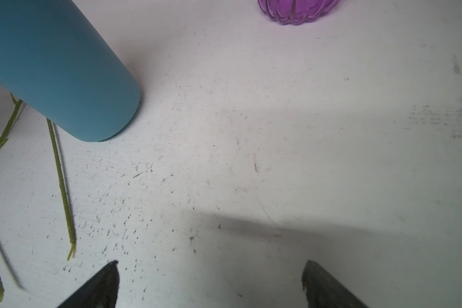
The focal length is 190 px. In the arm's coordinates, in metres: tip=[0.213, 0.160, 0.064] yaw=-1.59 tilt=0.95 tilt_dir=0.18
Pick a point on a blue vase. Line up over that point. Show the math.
Blue vase: pixel (32, 43)
Spot straight below the gripper: (230, 268)
Error right in the picture ≈ -0.121 m
Error up in the picture ≈ 0.139 m
Picture right, in the arm's axes = (cos(yaw), sin(yaw)) = (cos(-1.59), sin(-1.59)) = (-0.019, -1.000)
Picture up, in the arm's axes = (-sin(yaw), cos(yaw)) = (1.000, -0.019)
Move = error right × picture right + error up × picture up = -0.121 × (-0.019, -1.000) + 0.139 × (1.000, -0.019) = (0.141, 0.118) m
Target = tip + move = (0.213, 0.160) + (0.141, 0.118) = (0.354, 0.278) m
Length of the move = √(0.141² + 0.118²) = 0.184 m
Lined up before moving (within 0.02 m)? 0.184 ≥ 0.02, so no
